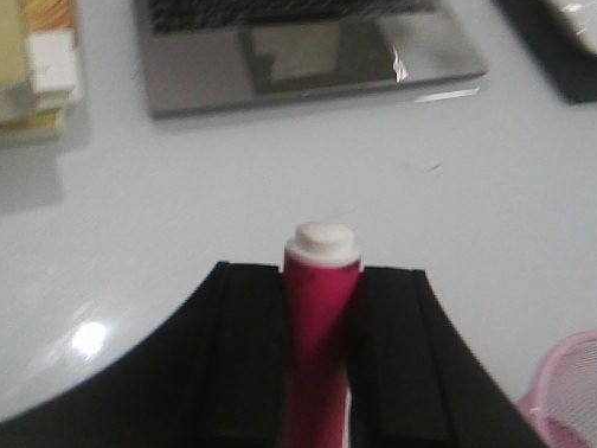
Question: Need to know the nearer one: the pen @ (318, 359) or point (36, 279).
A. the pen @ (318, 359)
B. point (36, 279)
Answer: A

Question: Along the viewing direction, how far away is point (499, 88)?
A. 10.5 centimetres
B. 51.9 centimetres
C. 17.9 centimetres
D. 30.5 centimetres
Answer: B

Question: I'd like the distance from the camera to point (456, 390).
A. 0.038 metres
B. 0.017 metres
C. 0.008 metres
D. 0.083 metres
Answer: D

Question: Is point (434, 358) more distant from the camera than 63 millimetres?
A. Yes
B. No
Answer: A

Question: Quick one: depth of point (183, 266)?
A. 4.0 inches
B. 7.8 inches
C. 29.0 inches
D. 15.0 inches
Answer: D

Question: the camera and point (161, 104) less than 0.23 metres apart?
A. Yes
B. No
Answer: B

